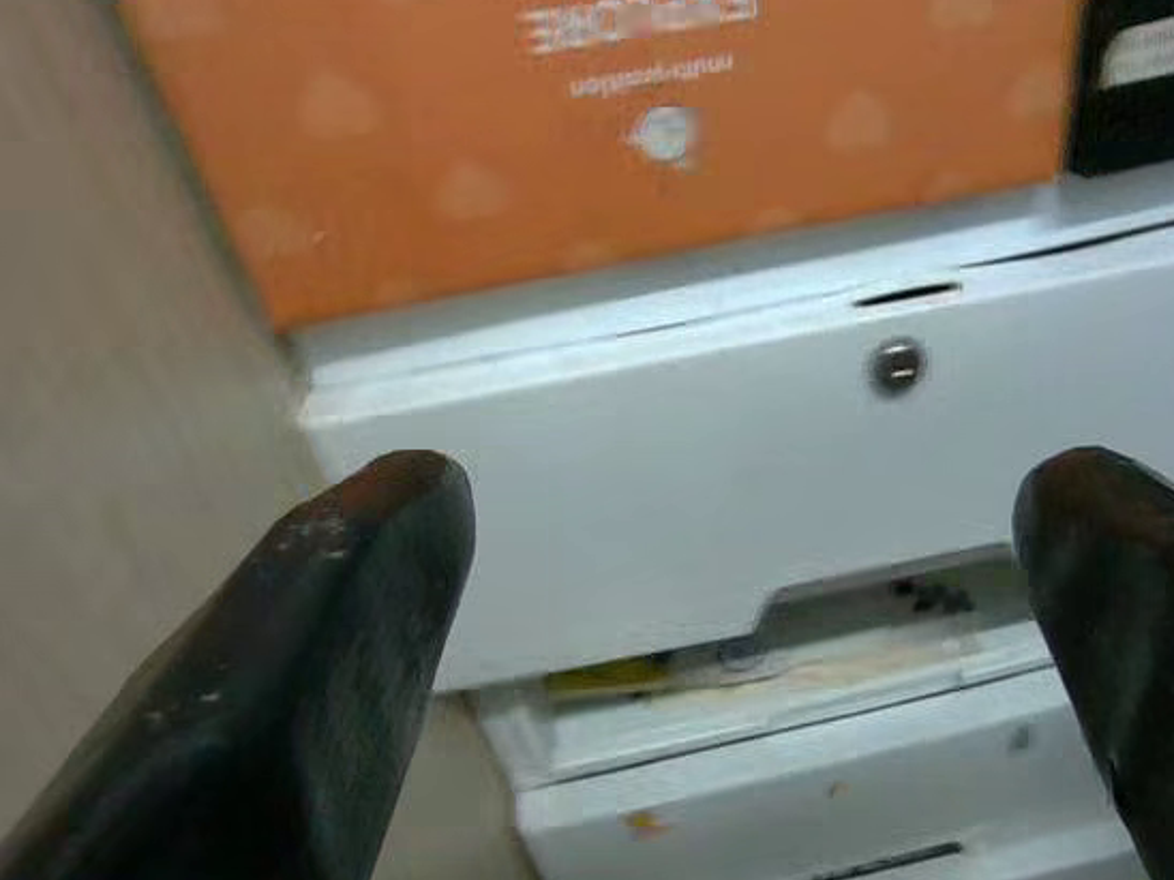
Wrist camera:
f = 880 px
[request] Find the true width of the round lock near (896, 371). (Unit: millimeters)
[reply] Best guess: 20 millimeters.
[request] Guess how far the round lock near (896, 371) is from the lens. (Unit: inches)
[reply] Roughly 12.6 inches.
